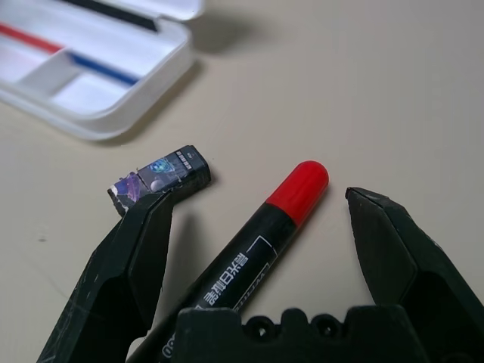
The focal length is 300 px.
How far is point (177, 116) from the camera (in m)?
0.16
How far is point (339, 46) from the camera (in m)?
0.20
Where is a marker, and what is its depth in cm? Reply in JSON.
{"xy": [298, 190], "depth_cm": 12.2}
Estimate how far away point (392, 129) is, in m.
0.15
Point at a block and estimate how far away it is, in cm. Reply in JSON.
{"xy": [159, 175], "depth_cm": 12.7}
